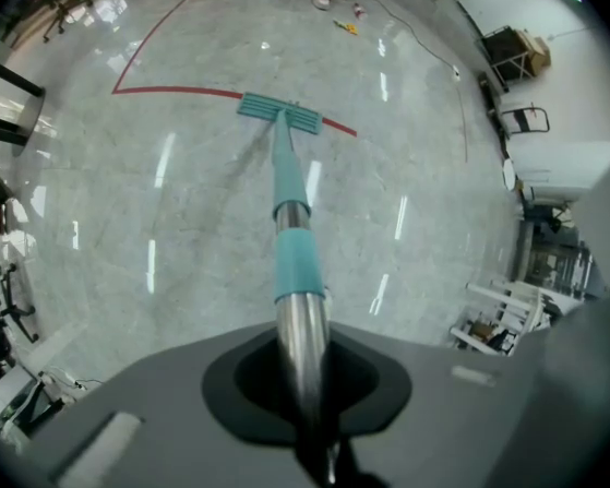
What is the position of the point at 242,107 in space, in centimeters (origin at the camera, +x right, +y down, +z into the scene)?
(-22.9, -52.0, 48.9)

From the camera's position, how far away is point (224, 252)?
0.570 m

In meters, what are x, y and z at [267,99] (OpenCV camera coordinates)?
(-0.138, -0.567, 0.510)

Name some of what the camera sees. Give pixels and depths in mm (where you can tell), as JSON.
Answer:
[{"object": "mop handle", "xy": [301, 335]}, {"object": "matt teal plastic sleeve", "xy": [299, 262], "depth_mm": 89}]

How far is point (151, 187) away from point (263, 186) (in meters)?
0.432

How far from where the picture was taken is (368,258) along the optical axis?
0.761 metres

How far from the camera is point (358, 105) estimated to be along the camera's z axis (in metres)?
0.623

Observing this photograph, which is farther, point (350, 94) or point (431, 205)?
point (431, 205)

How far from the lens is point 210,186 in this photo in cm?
51.5

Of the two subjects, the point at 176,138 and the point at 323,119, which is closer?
the point at 176,138

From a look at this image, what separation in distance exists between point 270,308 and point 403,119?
3.906ft

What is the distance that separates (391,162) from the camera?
72.0cm

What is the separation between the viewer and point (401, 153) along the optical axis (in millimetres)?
733

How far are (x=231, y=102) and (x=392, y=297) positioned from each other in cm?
121.1

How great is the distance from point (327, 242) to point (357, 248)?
0.501 feet

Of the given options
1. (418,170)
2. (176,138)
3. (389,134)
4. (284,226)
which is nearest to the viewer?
(284,226)

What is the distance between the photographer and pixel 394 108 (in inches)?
26.92

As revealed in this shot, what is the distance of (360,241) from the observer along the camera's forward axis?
2.408 feet
